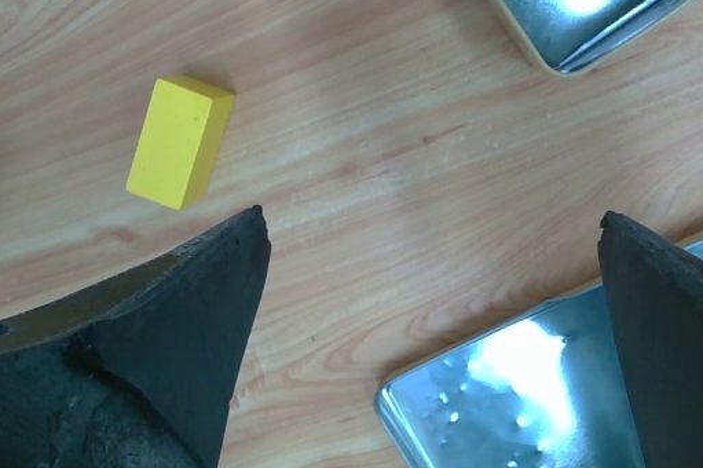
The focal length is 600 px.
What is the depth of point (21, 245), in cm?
27.9
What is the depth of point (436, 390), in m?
0.279
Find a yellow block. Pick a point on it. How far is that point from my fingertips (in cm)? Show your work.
Where the fingertips would meet: at (432, 224), depth: about 14.9 cm
Yellow block: at (190, 106), depth: about 23.8 cm
Ahead = object depth - fingertip depth = 23.8 - 14.9 = 8.9 cm
Right of the fingertips: about -9.8 cm
Down from the fingertips: about -3.6 cm
Distance = sqrt(ahead^2 + right^2 + down^2) = sqrt(8.9^2 + (-9.8)^2 + (-3.6)^2) = 13.7 cm
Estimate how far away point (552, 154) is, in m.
0.261
